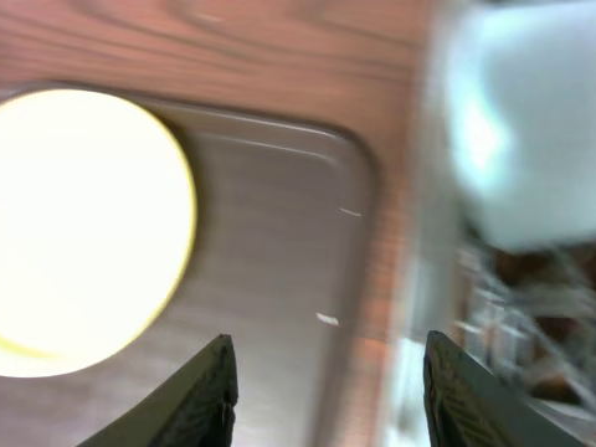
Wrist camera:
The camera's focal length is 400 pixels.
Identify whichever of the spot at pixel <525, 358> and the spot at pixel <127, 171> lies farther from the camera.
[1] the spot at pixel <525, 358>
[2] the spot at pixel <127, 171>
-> 2
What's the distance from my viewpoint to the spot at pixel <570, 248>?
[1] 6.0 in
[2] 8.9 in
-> 2
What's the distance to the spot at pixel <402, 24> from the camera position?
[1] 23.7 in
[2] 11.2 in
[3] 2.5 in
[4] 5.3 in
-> 2
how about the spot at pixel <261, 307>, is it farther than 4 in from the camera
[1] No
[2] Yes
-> 2
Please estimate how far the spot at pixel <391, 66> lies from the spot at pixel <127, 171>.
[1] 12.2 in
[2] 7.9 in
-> 2
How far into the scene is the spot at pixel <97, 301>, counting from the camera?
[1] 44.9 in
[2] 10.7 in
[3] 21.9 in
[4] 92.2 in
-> 2
